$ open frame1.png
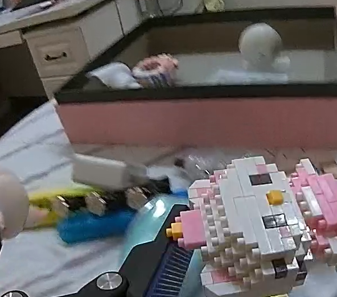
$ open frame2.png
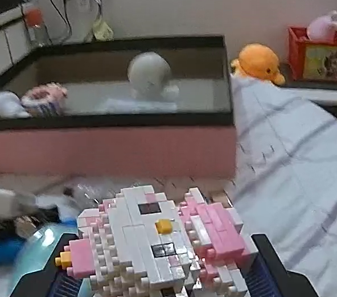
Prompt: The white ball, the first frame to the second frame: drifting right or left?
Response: Left.

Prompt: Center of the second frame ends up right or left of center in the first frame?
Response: Right.

